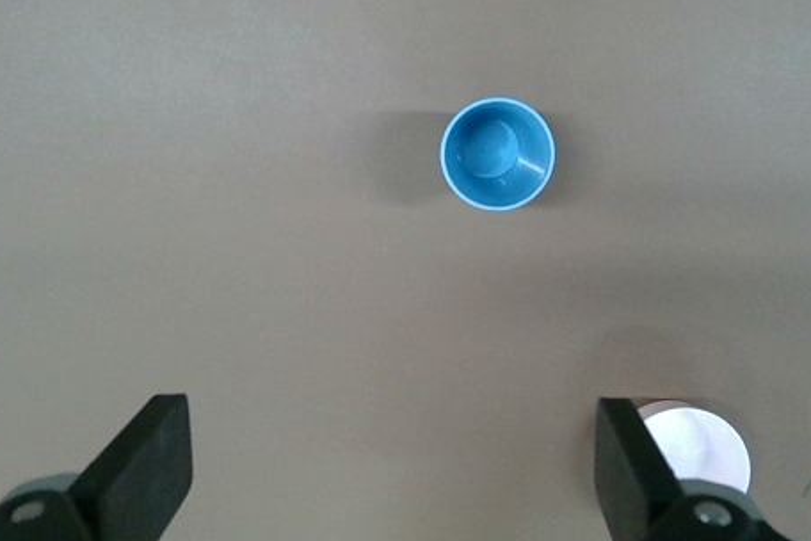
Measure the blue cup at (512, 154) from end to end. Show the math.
Real size ≈ 9.2 cm
Endpoints: (441, 154), (554, 154)
Size in the image = 554 - 441 = 113 px
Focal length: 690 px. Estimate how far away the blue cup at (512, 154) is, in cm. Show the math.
Distance from the camera = focal length · real size / size in the image = 690 · 9.2 / 113 = 56.2 cm
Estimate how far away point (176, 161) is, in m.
0.614
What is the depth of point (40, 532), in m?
0.099
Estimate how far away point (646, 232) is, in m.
0.621
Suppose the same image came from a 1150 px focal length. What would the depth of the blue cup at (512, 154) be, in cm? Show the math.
Distance from the camera = focal length · real size / size in the image = 1150 · 9.2 / 113 = 93.6 cm
